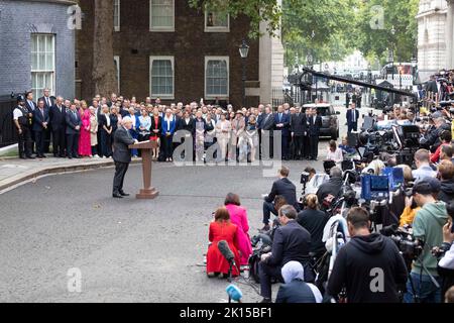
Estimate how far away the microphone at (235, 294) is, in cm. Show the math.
Opposite edges: (231, 283), (231, 301)
Real span across the view ≈ 15.2 cm
Apparent span = 301 - 283 = 18 px
Focal length ≈ 1050 px
Distance from the camera = focal length · real span / apparent span = 1050 · 15.2 / 18 = 886.7 cm
